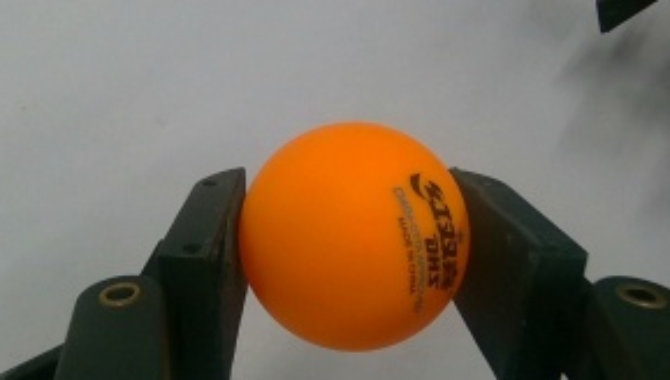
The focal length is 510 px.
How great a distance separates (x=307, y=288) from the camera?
0.274 feet

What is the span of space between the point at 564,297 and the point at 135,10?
0.212 m

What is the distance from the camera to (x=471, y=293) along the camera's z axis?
95 mm

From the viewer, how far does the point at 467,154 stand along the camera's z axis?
0.224 metres

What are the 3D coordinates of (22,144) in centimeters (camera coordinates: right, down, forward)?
(-11.3, -1.6, 17.3)

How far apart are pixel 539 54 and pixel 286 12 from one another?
13.4cm

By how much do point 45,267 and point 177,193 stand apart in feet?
0.163

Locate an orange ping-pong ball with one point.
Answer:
[348, 237]

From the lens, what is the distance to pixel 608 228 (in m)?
0.222

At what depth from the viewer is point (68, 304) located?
149 mm

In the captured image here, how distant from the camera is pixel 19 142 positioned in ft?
0.569

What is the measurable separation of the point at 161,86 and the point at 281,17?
7.2 cm

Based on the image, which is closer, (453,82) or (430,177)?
(430,177)

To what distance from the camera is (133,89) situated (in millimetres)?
198

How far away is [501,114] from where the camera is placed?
9.59 inches

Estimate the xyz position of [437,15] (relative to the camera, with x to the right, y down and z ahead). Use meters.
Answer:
(0.053, -0.092, 0.271)

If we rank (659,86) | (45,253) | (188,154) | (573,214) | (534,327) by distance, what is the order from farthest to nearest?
(659,86) → (573,214) → (188,154) → (45,253) → (534,327)

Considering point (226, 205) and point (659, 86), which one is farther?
point (659, 86)
